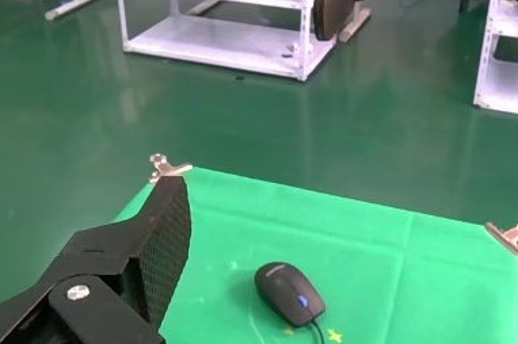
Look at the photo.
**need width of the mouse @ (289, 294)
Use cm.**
5.8cm.

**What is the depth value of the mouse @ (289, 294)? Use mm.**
748mm.

